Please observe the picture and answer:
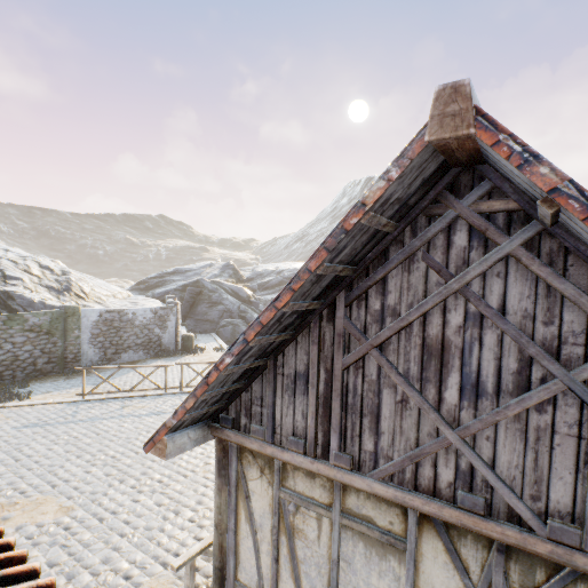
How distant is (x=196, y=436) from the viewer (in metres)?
4.18

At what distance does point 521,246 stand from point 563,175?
0.72 meters

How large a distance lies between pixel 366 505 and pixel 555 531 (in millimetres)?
1629

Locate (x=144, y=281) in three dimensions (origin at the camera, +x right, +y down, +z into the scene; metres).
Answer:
(-16.59, -1.30, 41.92)

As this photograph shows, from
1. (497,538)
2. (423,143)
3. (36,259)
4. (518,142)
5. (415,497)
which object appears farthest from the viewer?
(36,259)

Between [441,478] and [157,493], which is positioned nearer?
[441,478]

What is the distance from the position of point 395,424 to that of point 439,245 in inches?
61.4

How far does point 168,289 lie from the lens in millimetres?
35841

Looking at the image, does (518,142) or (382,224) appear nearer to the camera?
(518,142)

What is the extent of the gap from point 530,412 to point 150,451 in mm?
3677

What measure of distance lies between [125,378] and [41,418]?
4.95m

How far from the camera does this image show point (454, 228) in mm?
2798

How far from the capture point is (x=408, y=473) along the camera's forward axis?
9.93ft

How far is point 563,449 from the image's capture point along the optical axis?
7.87ft

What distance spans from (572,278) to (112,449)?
37.4 ft

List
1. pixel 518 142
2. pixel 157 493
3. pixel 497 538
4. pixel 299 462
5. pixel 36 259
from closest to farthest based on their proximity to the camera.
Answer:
pixel 518 142 → pixel 497 538 → pixel 299 462 → pixel 157 493 → pixel 36 259

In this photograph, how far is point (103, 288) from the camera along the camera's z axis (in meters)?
32.9

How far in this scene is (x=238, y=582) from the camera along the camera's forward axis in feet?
14.9

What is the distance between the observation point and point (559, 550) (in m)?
2.37

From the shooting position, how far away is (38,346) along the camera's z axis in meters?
17.2

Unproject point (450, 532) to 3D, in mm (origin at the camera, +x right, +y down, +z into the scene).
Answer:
(1360, 2073, 3073)

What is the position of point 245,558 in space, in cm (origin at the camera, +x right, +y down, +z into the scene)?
(-59, 326, 447)

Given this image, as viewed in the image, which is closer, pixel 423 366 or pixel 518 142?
pixel 518 142
